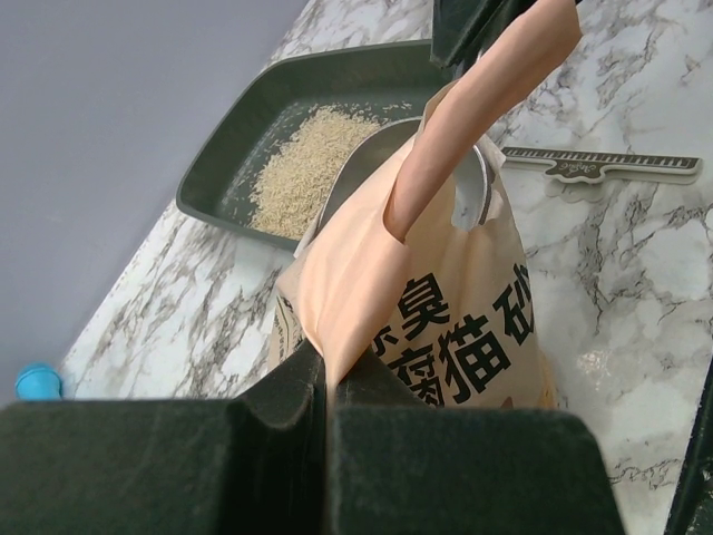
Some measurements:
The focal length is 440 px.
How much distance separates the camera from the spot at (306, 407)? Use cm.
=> 7.5
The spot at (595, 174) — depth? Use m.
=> 0.323
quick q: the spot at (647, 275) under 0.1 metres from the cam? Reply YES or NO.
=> NO.
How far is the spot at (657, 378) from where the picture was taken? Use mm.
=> 258
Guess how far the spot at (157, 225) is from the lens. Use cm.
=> 68.9
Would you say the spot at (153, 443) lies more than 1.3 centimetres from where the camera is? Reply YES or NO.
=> YES.
